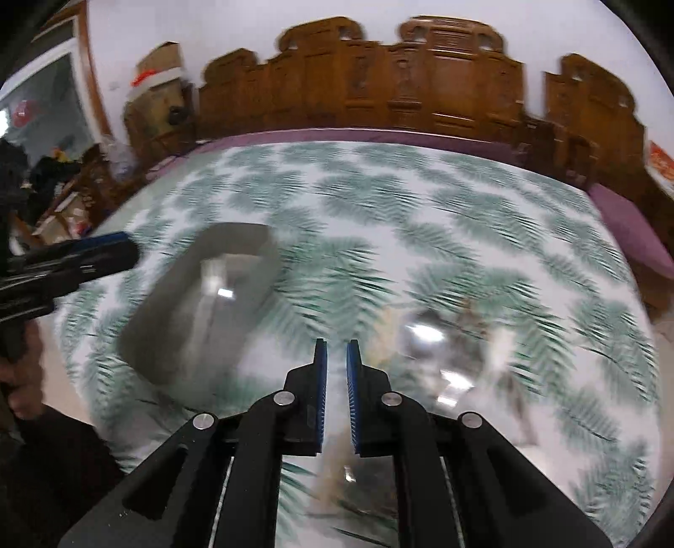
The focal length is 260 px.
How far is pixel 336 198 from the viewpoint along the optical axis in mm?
418

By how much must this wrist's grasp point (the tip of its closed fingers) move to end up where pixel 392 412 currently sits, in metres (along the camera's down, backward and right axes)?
(0.004, 0.055, 0.017)

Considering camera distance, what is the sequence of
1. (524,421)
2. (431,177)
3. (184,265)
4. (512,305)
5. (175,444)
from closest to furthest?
(175,444), (524,421), (512,305), (184,265), (431,177)

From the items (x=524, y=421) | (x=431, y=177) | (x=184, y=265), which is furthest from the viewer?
(x=431, y=177)

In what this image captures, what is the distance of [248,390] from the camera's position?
0.699 feet

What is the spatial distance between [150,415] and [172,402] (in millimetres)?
34

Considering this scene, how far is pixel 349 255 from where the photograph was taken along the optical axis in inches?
12.53

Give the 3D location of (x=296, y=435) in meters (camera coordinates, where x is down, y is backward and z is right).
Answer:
(0.044, -0.066, -0.011)

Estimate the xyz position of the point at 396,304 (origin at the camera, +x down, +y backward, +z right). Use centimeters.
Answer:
(2.1, -26.0, 6.2)

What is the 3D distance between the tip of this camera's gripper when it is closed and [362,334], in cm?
11.6

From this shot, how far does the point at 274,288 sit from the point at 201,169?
2.097 feet

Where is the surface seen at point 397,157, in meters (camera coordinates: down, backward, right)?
(-0.285, -0.525, 0.139)

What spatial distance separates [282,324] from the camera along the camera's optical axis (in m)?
0.260

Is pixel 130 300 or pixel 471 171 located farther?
pixel 471 171

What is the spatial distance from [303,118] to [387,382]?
152.2 centimetres

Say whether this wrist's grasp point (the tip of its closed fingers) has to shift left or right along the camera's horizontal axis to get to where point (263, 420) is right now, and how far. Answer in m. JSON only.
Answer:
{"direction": "left", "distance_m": 0.022}

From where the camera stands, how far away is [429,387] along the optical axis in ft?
0.646

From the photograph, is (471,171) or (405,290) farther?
(471,171)

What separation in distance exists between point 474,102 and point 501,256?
106.2 cm

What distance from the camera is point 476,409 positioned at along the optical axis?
17.5cm

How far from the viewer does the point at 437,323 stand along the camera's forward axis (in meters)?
0.214

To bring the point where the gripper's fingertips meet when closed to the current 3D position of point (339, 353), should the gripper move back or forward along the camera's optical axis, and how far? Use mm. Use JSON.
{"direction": "forward", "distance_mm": 101}

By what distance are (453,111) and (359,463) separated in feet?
4.313

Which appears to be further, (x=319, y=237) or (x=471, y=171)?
(x=471, y=171)

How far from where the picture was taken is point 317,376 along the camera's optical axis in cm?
9.3

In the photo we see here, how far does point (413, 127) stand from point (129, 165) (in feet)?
6.125

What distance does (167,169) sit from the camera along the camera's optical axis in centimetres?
118.9
